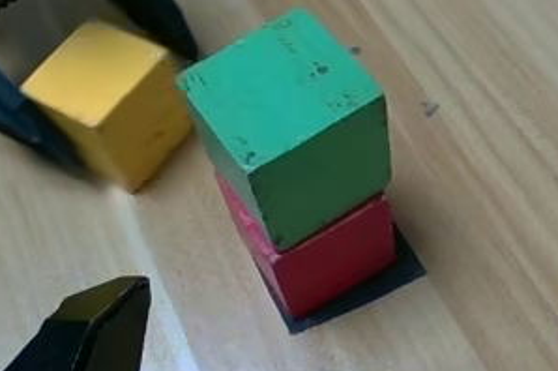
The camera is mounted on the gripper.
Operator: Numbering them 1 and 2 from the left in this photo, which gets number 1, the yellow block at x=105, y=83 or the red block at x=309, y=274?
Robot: The yellow block
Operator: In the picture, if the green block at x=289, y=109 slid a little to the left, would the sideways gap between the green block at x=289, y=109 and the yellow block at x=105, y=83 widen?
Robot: No
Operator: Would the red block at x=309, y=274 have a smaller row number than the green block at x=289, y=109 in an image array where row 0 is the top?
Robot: No
